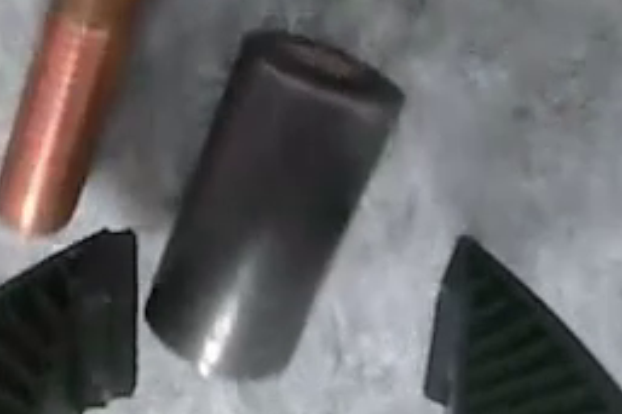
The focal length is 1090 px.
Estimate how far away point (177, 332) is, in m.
0.116
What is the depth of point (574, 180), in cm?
12.5
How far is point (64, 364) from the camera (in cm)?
10.9
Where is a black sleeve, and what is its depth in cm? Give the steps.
Position in the image: (274, 197)
Edge pixels: (192, 362), (336, 46)
Span in the image = sqrt((336 - 192)^2 + (362 - 46)^2) = 347 px
True span: about 3.7 cm
Depth = focal length * true span / span in the image = 1090 * 3.7 / 347 = 11.6 cm
